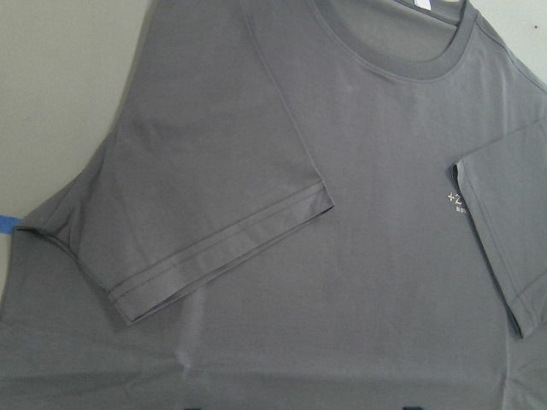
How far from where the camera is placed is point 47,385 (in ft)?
0.734

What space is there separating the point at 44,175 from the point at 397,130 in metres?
0.277

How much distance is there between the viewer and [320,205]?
31.0 cm

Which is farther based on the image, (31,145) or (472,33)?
(472,33)

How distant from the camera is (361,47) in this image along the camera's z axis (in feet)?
1.147

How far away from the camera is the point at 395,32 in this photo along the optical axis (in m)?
0.368

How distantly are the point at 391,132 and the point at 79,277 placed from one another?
268mm

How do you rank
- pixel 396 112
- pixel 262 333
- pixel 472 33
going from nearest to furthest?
pixel 262 333 < pixel 396 112 < pixel 472 33

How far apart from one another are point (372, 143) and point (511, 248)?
0.176 meters

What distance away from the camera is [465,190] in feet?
1.207

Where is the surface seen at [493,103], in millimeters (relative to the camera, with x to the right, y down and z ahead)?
(224, -106, 404)

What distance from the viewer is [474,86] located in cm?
39.7

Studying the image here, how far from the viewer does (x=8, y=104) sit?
239mm

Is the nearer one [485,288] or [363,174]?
[363,174]

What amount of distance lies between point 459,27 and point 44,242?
0.416 metres

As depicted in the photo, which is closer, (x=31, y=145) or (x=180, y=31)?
(x=31, y=145)

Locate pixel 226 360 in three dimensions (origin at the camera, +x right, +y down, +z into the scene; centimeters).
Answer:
(-3.1, 10.2, 26.4)

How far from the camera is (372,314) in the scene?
0.312m

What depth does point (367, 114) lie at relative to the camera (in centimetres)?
34.1

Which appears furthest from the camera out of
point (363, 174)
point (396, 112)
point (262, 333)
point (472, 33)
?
point (472, 33)

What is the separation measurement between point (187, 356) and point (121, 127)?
15.5 cm

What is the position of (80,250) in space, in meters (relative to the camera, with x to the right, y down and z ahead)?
(-0.117, 0.026, 0.241)

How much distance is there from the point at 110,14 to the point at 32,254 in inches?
6.59
